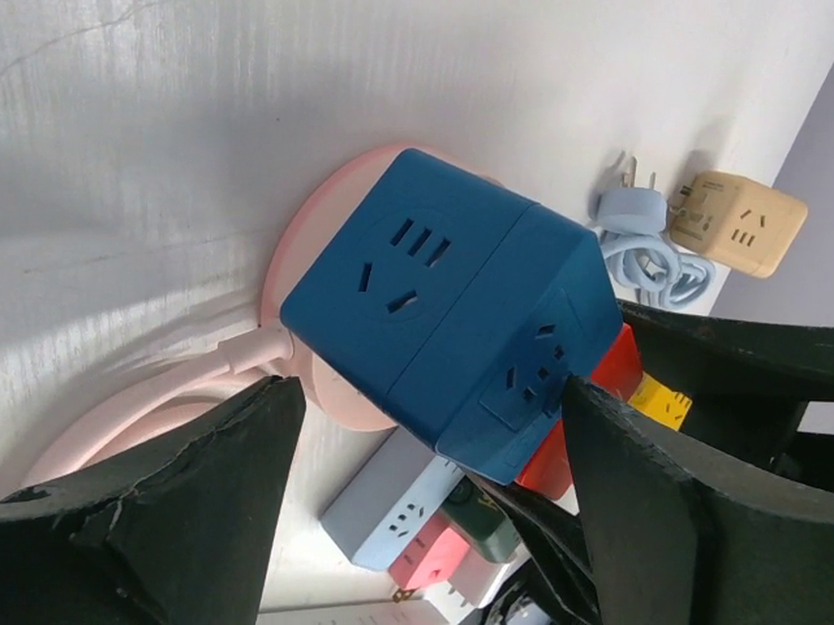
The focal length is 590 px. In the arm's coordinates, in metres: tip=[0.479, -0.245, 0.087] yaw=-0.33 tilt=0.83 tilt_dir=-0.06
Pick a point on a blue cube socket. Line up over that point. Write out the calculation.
Blue cube socket: at (447, 306)
Where the gripper would land: (290, 285)
Gap right in the picture ≈ 0.002 m
Gap up in the picture ≈ 0.026 m, ignoring height (the point only appears below the landing spot because of the viewpoint)
Picture right, in the arm's axes = (cos(yaw), sin(yaw)) = (cos(-0.33), sin(-0.33)) = (0.946, -0.324)
Picture up, in the arm's axes = (-sin(yaw), cos(yaw)) = (0.324, 0.946)
Move = gap right · picture right + gap up · picture up = 0.002 · (0.946, -0.324) + 0.026 · (0.324, 0.946) = (0.010, 0.024) m
Target = tip + move = (0.479, -0.245) + (0.010, 0.024) = (0.489, -0.221) m
Distance to move = √(0.010² + 0.024²) = 0.026 m
Lined up already (within 0.02 m)? 0.026 ≥ 0.02, so no
